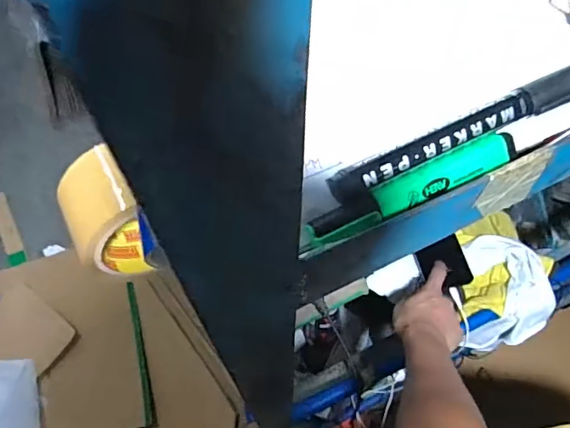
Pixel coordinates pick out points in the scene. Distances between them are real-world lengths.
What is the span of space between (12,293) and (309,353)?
0.891 meters

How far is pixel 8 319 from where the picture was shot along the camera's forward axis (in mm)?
1440

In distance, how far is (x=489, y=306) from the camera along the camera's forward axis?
0.749m

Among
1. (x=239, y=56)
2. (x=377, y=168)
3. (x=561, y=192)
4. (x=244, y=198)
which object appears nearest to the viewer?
(x=239, y=56)

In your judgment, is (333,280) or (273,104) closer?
(273,104)

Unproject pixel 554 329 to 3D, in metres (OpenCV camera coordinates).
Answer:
(0.919, 0.396, 1.613)

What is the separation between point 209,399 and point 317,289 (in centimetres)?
115.0

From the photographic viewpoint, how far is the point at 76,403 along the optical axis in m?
1.294

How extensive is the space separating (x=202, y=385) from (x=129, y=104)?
128.4 cm

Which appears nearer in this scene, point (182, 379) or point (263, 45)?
point (263, 45)

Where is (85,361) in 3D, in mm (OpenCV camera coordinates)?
(-534, 399, 1332)

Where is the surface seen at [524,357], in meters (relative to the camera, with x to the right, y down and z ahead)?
(0.885, 0.532, 1.746)

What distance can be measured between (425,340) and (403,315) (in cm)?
8.6

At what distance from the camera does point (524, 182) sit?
0.248m

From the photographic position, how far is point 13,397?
1.300 m

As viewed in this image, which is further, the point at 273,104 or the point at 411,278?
the point at 411,278

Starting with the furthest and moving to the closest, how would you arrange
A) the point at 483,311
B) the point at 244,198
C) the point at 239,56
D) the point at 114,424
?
the point at 114,424 > the point at 483,311 > the point at 244,198 > the point at 239,56

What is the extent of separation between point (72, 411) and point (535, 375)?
1.544m

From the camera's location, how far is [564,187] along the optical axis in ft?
5.155

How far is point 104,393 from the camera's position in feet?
4.274

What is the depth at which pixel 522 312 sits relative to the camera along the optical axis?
75.3 centimetres

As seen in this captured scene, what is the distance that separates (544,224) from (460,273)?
0.857 metres

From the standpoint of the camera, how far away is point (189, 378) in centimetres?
128.8
